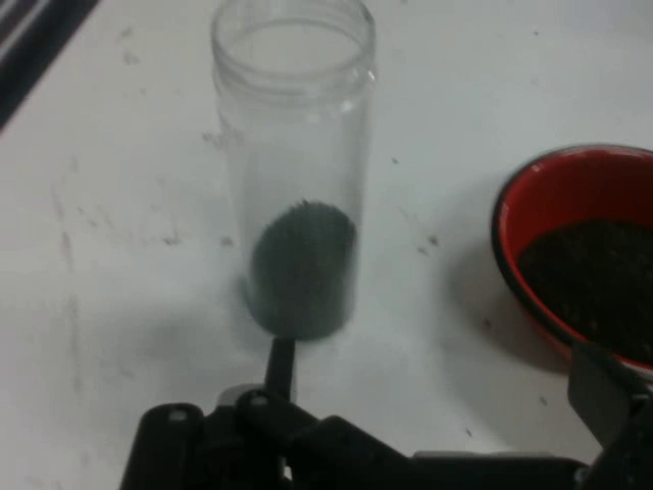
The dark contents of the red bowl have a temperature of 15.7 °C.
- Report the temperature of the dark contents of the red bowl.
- The dark contents of the red bowl are at 15.7 °C.
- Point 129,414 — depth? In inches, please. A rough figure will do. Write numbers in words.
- thirteen inches
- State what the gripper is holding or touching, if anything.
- The gripper doesn't appear to be holding anything; its jaws are open, though one fingertip is close to the base of the clear container.
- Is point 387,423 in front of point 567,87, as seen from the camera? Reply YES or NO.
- YES
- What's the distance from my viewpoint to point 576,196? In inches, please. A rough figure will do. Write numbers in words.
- fourteen inches
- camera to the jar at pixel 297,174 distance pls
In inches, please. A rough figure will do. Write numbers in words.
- ten inches
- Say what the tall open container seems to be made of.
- It seems to be made of clear plastic or glass.
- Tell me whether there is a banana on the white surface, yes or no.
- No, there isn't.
